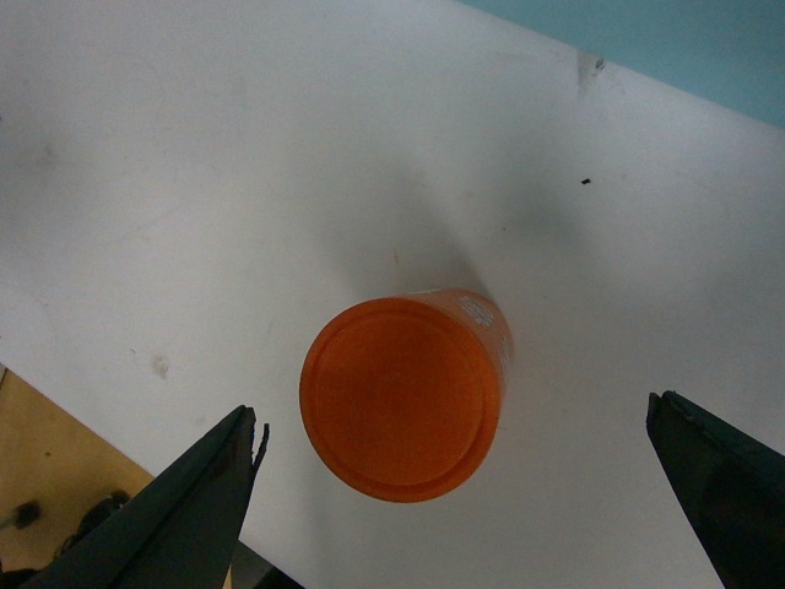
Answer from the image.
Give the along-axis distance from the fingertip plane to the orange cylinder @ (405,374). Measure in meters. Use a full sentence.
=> The fingertips would draw even with the orange cylinder @ (405,374) after a forward move of 0.007 meters.
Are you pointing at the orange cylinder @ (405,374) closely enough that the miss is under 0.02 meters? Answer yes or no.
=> Yes
